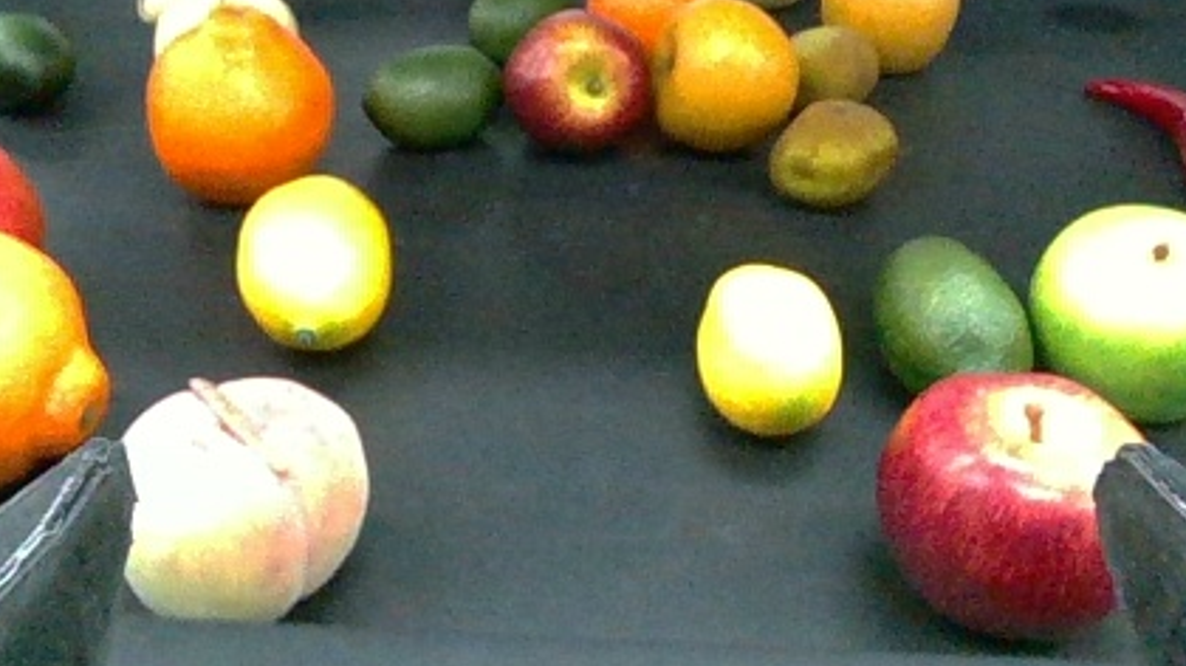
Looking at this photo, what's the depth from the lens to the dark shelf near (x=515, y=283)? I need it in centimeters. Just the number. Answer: 54.7
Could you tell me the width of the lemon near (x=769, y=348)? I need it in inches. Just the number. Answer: 2.2
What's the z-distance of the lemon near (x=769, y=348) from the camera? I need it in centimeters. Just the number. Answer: 42.4
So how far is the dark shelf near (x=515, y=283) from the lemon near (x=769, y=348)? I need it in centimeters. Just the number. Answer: 15.7
